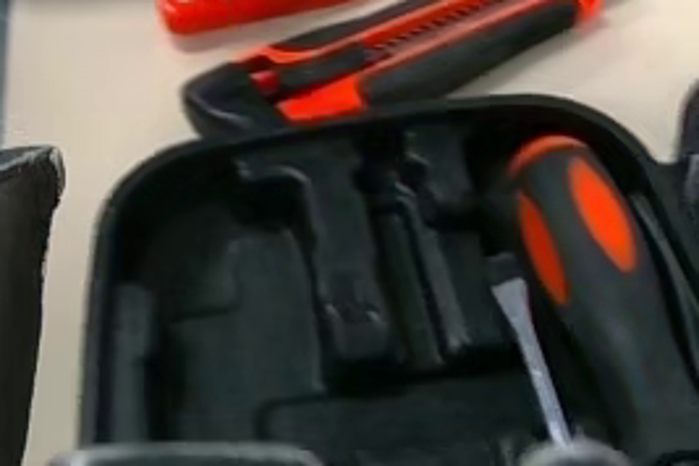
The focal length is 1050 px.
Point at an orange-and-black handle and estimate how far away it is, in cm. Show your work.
Position in the image: (587, 255)
Edge pixels: (563, 332), (661, 288)
Size in the image = sqrt((661 - 563)**2 + (332 - 288)**2) = 107 px
True size ~ 2.4 cm
Depth = focal length * true size / size in the image = 1050 * 2.4 / 107 = 23.6 cm
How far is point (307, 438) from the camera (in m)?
0.23
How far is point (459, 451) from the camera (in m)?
0.22
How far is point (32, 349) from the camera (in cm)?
9.2
